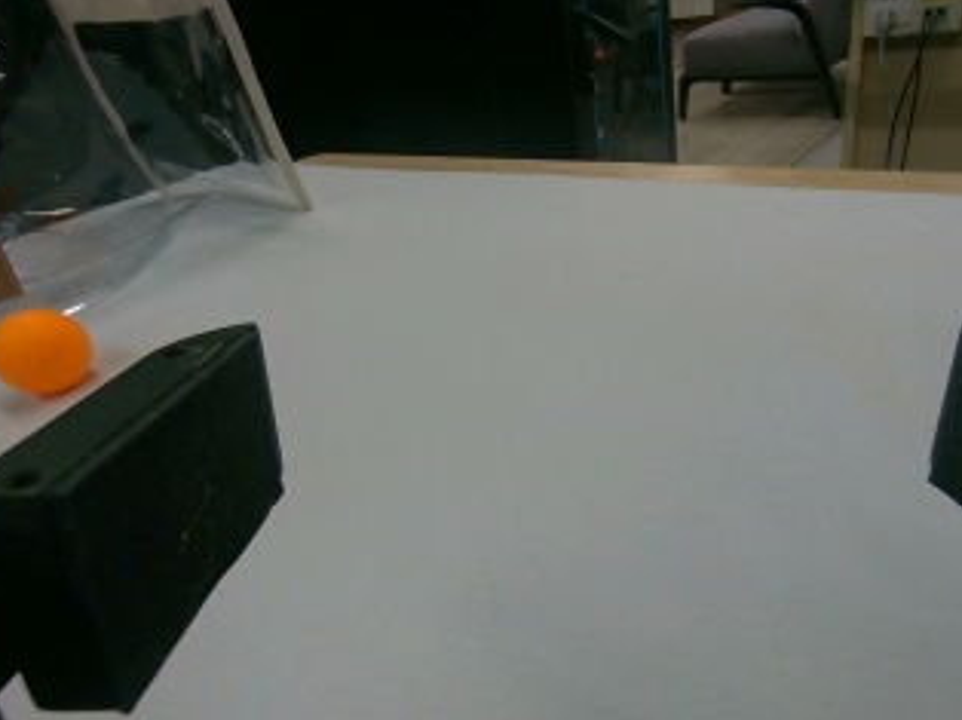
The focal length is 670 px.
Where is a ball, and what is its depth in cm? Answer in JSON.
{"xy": [41, 350], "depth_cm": 30.3}
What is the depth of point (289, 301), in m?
0.376
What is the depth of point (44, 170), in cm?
46.7
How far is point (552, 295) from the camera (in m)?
0.331
